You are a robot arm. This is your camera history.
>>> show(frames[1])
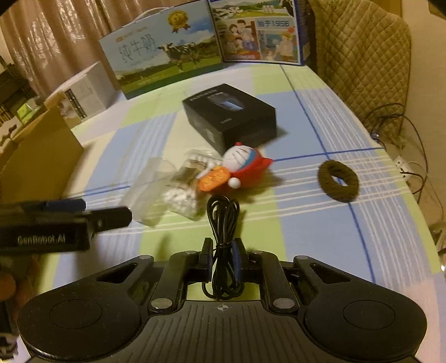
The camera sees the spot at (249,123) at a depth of 9.0 in.
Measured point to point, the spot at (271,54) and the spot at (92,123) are 19.6 in apart.
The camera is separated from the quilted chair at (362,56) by 16.4 in.
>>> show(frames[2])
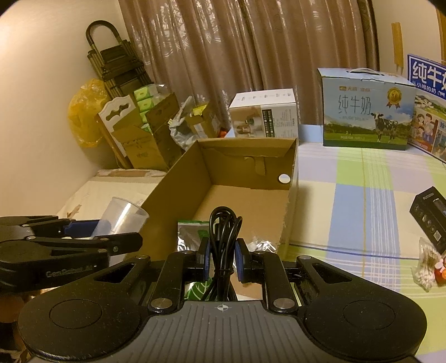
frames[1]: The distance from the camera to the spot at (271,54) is 16.3 in.
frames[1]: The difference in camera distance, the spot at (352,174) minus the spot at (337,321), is 5.6 in.
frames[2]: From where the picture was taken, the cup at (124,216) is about 7.2 in away.
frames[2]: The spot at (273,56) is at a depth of 46.3 in.
